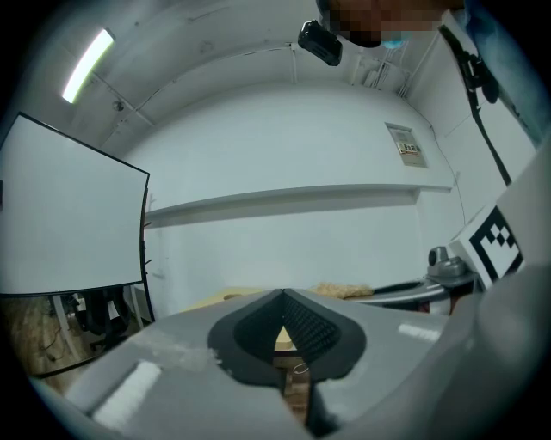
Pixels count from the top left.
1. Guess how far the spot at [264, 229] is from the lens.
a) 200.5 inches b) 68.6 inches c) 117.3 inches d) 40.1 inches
d
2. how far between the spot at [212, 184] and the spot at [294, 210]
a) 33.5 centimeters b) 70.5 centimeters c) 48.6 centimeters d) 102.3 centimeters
b
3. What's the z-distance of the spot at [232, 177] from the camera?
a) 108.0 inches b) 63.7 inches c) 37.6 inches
c
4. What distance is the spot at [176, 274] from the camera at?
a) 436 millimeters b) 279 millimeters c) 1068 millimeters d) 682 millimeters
c
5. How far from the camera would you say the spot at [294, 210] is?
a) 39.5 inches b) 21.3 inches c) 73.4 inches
a
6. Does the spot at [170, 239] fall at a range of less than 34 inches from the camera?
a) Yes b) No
b
